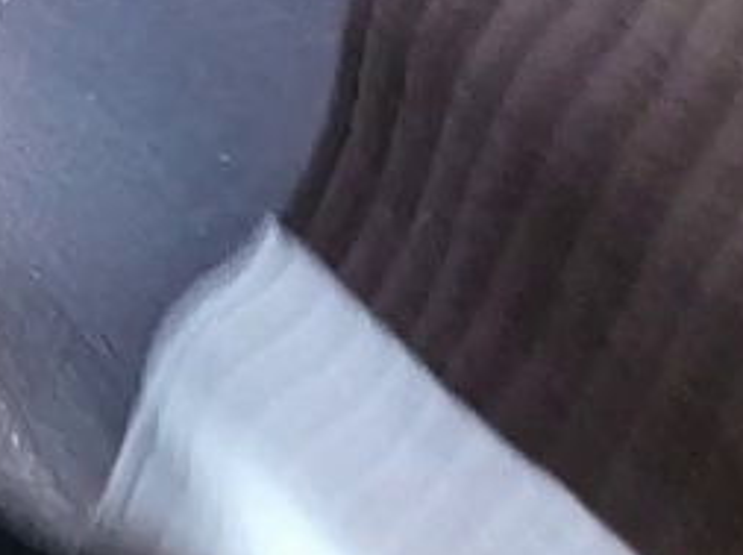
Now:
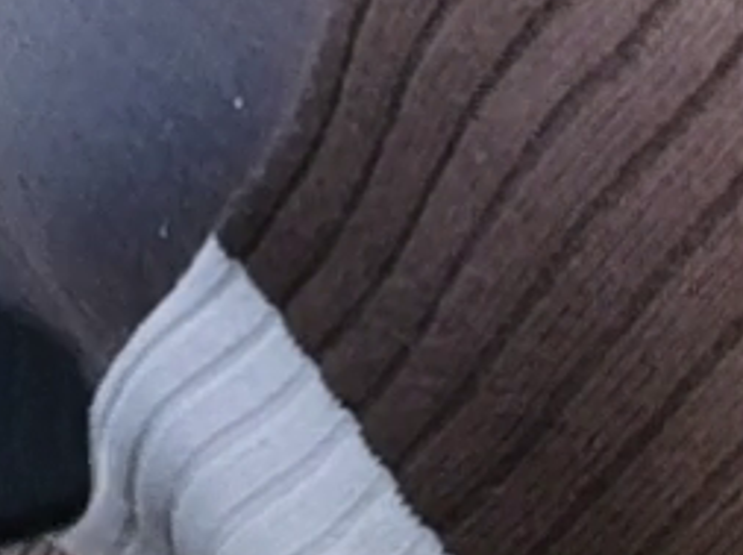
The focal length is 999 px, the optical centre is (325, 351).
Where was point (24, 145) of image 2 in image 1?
[64, 222]
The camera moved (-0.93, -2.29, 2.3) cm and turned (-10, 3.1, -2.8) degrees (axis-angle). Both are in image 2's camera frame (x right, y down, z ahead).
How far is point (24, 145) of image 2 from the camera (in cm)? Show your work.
Same point in image 1: (64, 222)
Lens distortion: too large to triangulate
Depth: about 12.7 cm
